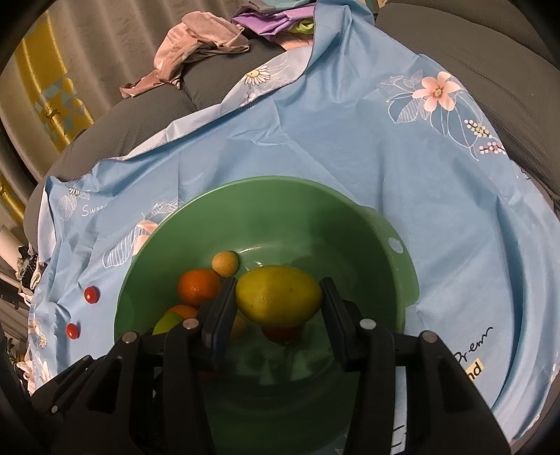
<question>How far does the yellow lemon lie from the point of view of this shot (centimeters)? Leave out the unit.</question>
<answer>9</answer>
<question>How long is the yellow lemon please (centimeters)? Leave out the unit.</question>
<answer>4</answer>
